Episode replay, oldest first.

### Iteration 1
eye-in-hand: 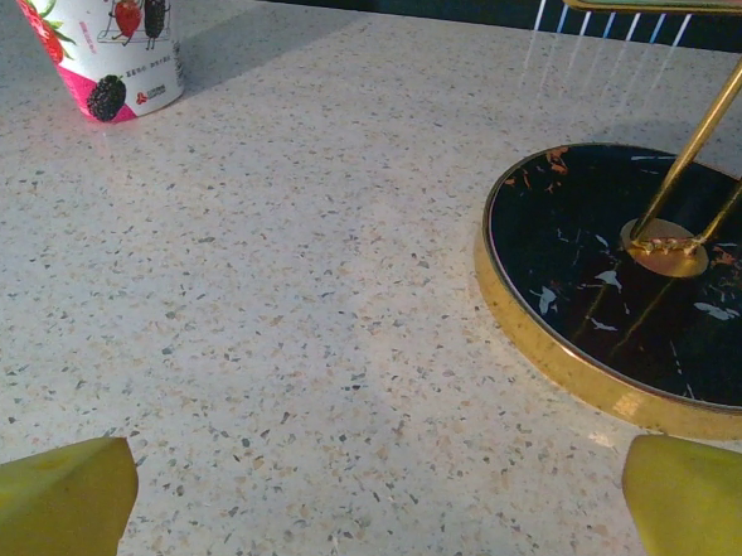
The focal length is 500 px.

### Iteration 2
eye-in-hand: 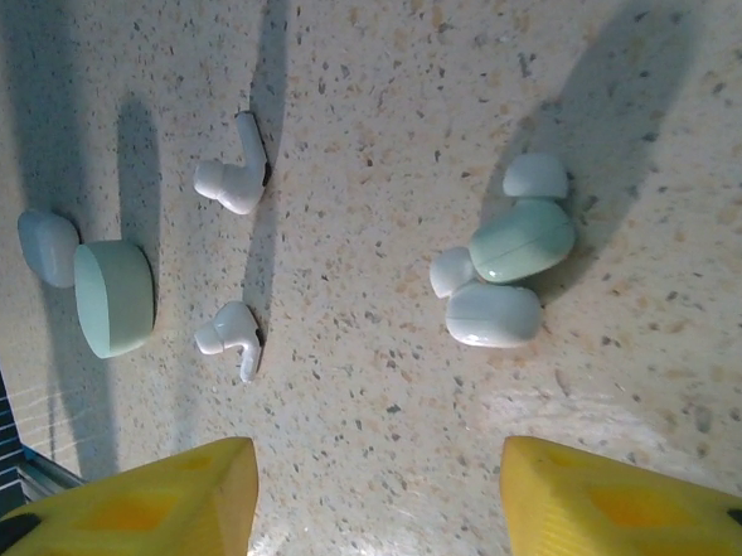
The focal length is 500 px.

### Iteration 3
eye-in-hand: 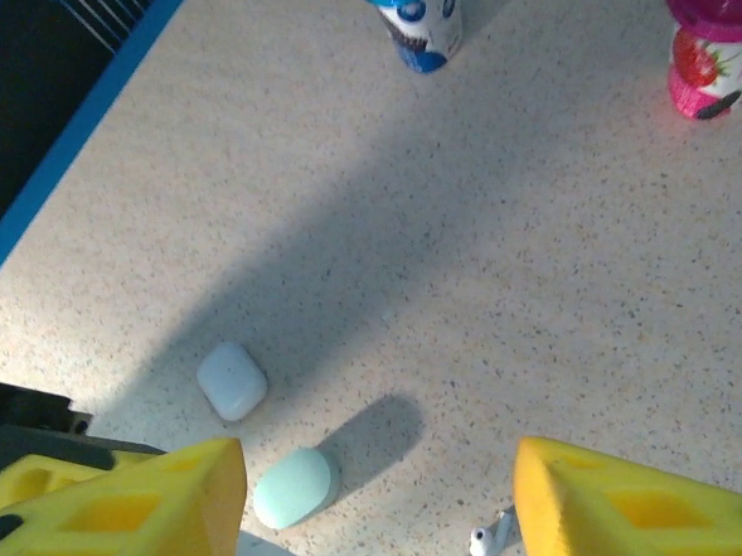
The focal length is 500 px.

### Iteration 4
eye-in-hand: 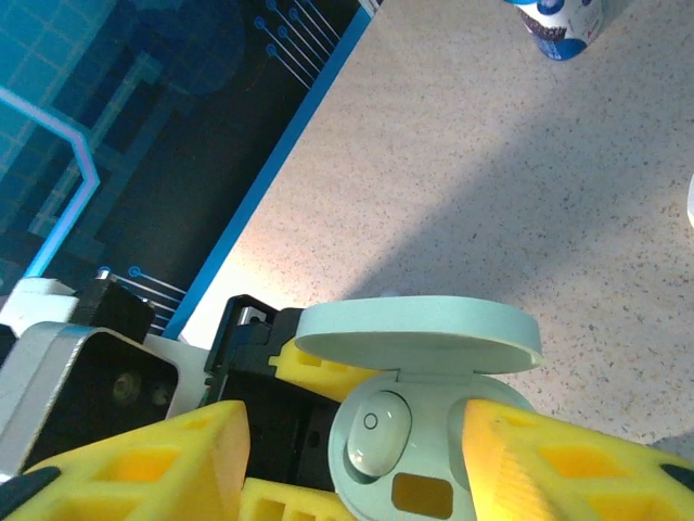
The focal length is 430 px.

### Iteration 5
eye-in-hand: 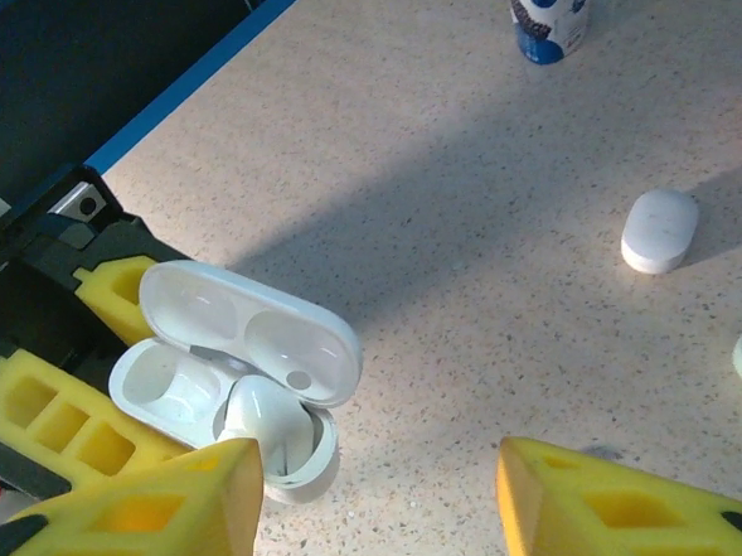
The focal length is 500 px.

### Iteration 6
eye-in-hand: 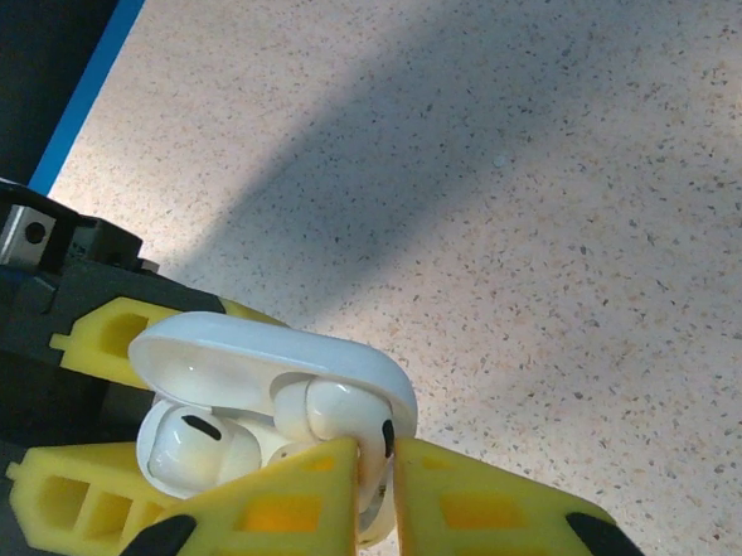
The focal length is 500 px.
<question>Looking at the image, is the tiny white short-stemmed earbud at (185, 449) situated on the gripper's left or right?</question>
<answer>I'd say left.</answer>
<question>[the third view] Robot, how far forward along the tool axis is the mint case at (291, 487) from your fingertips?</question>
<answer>Something like 6.3 inches.</answer>
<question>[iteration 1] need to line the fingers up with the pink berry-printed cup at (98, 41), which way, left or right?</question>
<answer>Looks like left.</answer>
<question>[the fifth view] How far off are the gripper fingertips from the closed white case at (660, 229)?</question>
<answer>11.9 inches away.</answer>
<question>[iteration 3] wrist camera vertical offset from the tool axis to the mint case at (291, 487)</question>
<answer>The mint case at (291, 487) is 7.5 inches down.</answer>
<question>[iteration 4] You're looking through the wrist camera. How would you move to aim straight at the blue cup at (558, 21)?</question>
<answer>Shift it 7.5 inches to the right and 4.0 inches up.</answer>
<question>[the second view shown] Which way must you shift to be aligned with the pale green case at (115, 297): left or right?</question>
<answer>Looks like left.</answer>
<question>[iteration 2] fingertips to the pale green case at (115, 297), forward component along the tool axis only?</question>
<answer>Approx. 5.1 inches.</answer>
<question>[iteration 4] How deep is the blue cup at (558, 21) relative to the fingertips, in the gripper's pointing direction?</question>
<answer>The blue cup at (558, 21) is 15.0 inches ahead.</answer>
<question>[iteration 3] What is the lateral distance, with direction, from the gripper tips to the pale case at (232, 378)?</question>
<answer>About 4.2 inches to the left.</answer>
